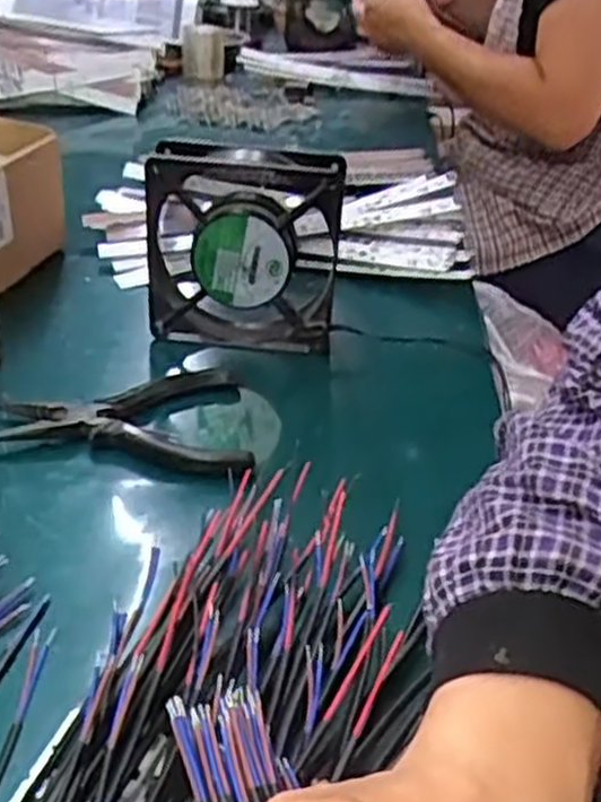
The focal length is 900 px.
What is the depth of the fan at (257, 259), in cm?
58.3
